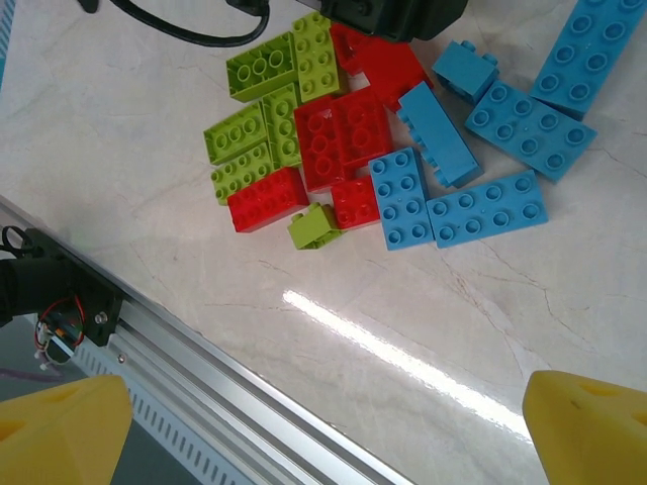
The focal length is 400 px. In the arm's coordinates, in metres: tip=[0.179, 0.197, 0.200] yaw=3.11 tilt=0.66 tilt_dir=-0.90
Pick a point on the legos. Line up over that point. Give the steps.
Legos: at (335, 140)
Going straight down, the gripper lands at: (454, 303)
Error right in the image ≈ -0.077 m
Error up in the image ≈ 0.115 m
Image right, in the arm's axes = (cos(yaw), sin(yaw)) = (cos(3.11), sin(3.11)) = (-1.000, 0.032)
Image up, in the arm's axes = (-sin(yaw), cos(yaw)) = (-0.032, -1.000)
Move = error right × image right + error up × image up = -0.077 × (-1.000, 0.032) + 0.115 × (-0.032, -1.000) = (0.073, -0.117) m
New position = tip + move = (0.179, 0.197) + (0.073, -0.117) = (0.252, 0.080) m
Distance to move = √(0.073² + (-0.117)²) = 0.138 m
Already lined up (within 0.02 m)? 0.138 ≥ 0.02, so no
